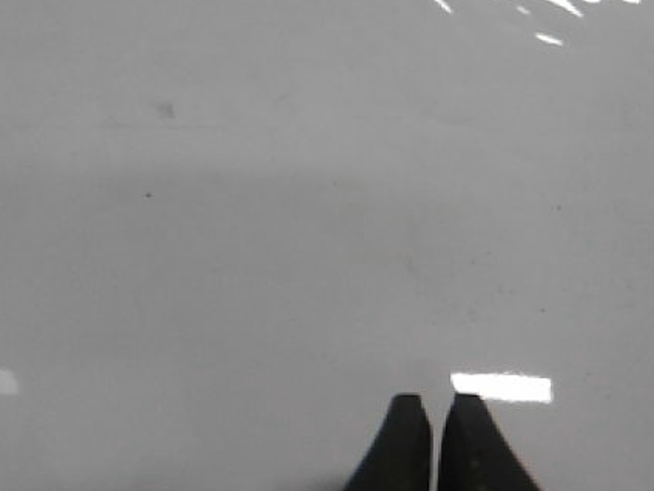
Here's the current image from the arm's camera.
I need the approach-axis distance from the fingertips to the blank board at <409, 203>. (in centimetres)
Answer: 5 centimetres
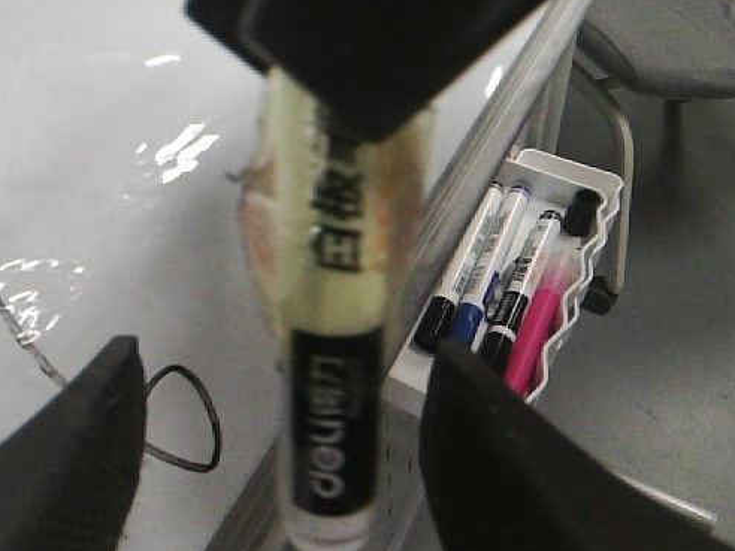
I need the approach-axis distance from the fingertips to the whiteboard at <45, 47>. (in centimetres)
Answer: 10 centimetres
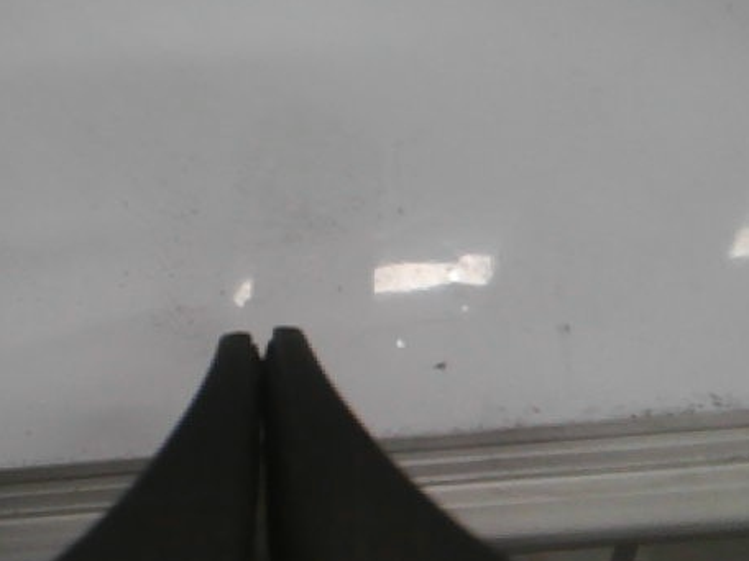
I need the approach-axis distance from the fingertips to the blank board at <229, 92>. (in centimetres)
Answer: 5 centimetres
